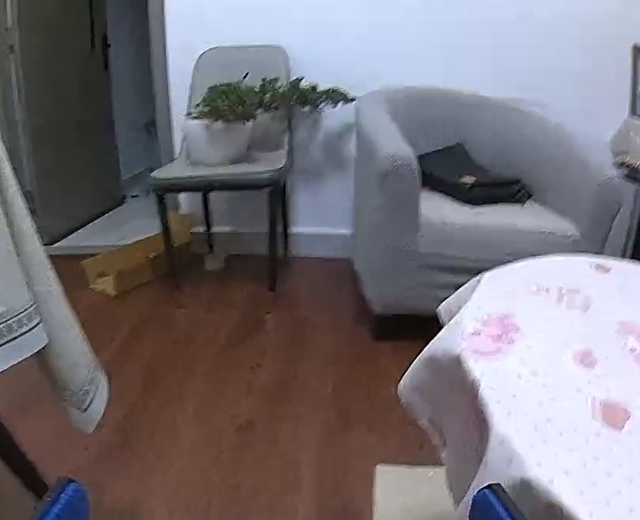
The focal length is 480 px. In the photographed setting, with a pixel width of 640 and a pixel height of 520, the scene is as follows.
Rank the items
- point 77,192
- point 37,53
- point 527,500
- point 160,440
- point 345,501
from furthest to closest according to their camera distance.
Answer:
point 77,192
point 37,53
point 160,440
point 345,501
point 527,500

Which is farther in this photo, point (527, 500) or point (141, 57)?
point (141, 57)

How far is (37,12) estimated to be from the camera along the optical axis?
1.843m

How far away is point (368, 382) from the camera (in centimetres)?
113.2

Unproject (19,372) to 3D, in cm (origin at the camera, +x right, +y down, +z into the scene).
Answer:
(-84.5, 28.9, 113.5)

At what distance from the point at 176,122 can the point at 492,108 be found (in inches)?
45.68

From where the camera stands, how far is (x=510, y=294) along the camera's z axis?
1.321 feet

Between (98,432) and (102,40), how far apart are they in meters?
2.399

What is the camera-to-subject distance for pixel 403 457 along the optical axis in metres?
0.893

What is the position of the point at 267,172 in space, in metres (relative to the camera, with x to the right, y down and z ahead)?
(-0.145, -0.252, 1.345)

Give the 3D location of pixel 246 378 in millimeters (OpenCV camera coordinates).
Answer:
(-180, 288, 1139)

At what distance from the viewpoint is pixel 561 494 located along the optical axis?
193mm

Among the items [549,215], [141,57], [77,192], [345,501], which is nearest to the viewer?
[345,501]

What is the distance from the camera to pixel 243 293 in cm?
158.3

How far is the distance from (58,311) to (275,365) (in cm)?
75.3

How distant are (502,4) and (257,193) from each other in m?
1.193

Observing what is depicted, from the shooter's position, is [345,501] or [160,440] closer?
[345,501]

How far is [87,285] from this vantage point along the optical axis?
1677 mm

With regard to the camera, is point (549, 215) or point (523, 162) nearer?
point (549, 215)

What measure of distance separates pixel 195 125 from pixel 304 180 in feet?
1.758

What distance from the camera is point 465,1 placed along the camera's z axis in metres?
1.499

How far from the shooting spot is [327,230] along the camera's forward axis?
1.861 m

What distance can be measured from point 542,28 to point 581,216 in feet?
2.655
